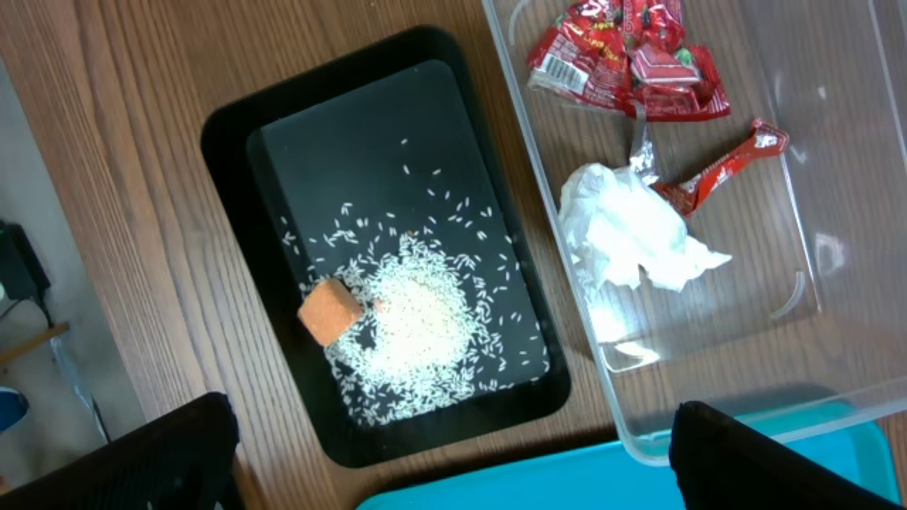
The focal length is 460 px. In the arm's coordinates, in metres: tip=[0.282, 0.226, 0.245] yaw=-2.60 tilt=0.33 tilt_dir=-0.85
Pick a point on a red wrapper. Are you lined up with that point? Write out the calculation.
Red wrapper: pixel (767, 142)
Going straight down, the gripper lands at: (474, 259)
Offset right in the image ≈ 0.189 m
Offset up in the image ≈ 0.083 m
Image right, in the arm's axes = (cos(yaw), sin(yaw)) = (cos(-2.60), sin(-2.60)) = (-0.857, -0.516)
Image up, in the arm's axes = (-sin(yaw), cos(yaw)) = (0.516, -0.857)
Move = offset right × image right + offset up × image up = 0.189 × (-0.857, -0.516) + 0.083 × (0.516, -0.857) = (-0.119, -0.169) m
Target = tip + move = (0.282, 0.226) + (-0.119, -0.169) = (0.163, 0.057) m
Distance to move = √((-0.119)² + (-0.169)²) = 0.207 m
Lined up (within 0.02 m)? 0.207 ≥ 0.02, so no
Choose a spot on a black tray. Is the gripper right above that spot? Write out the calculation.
Black tray: pixel (306, 153)
Going straight down, the gripper lands at: (474, 259)
Offset right in the image ≈ -0.125 m
Offset up in the image ≈ 0.075 m
Image right, in the arm's axes = (cos(yaw), sin(yaw)) = (cos(-2.60), sin(-2.60)) = (-0.857, -0.516)
Image up, in the arm's axes = (-sin(yaw), cos(yaw)) = (0.516, -0.857)
Move = offset right × image right + offset up × image up = -0.125 × (-0.857, -0.516) + 0.075 × (0.516, -0.857) = (0.146, 0.000) m
Target = tip + move = (0.282, 0.226) + (0.146, 0.000) = (0.428, 0.226) m
Distance to move = √(0.146² + 0.000²) = 0.146 m
Lined up (within 0.02 m)? 0.146 ≥ 0.02, so no
